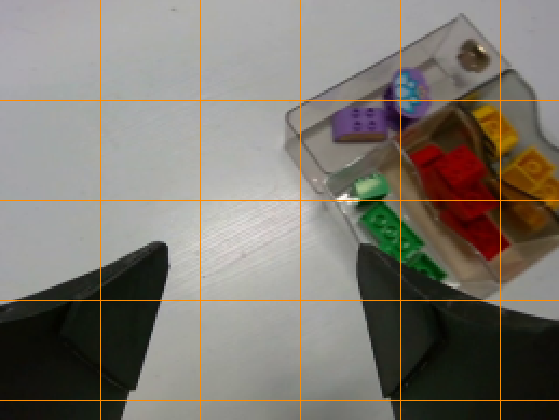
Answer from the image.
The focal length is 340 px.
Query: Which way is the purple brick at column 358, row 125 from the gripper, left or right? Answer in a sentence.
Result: From the hand's current position, the purple brick at column 358, row 125 is to the right.
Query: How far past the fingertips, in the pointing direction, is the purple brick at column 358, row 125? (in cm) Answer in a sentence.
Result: Depth-wise, along the approach, the purple brick at column 358, row 125 lies in front of the fingers by 23.1 centimetres.
